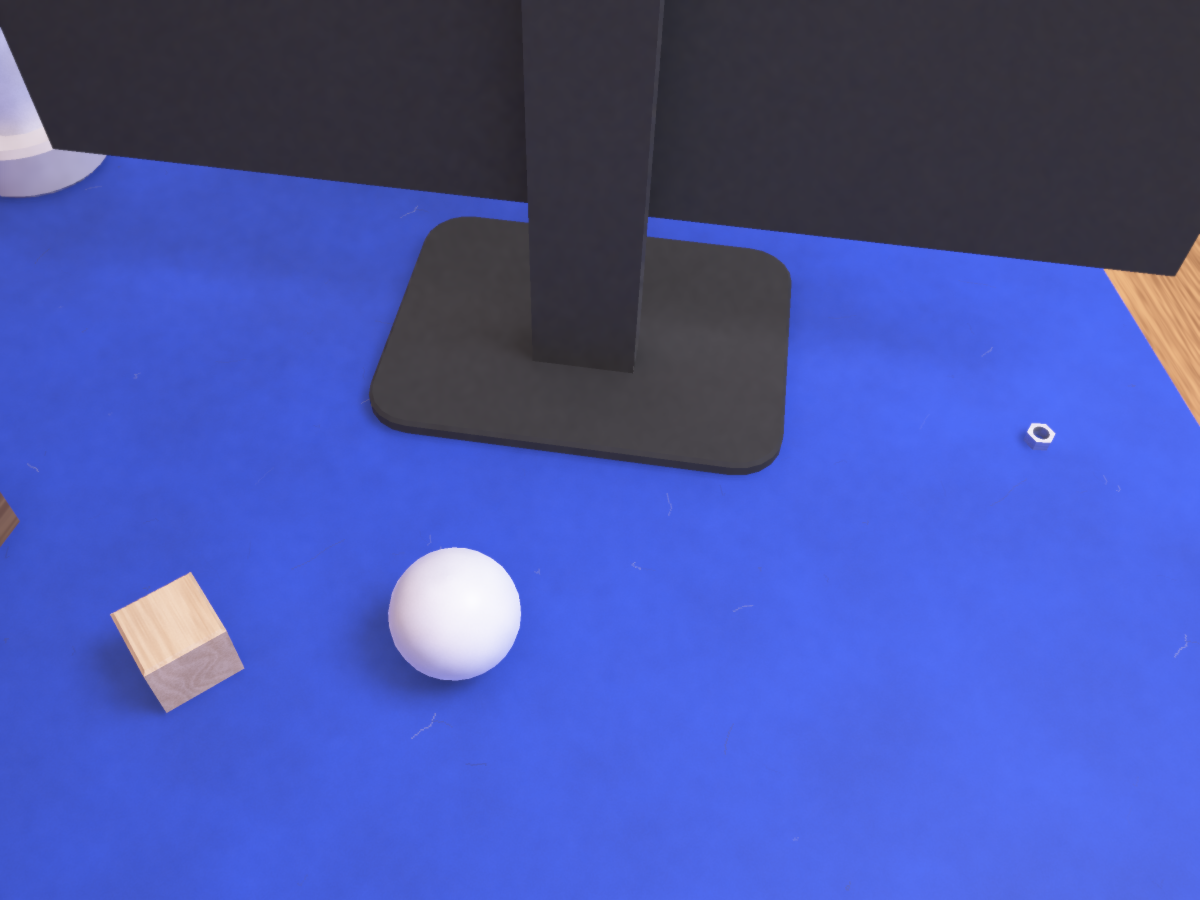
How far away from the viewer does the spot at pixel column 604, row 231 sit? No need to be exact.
Roughly 52 centimetres.
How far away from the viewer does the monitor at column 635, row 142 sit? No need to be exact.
Roughly 48 centimetres.
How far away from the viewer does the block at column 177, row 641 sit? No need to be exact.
Roughly 45 centimetres.
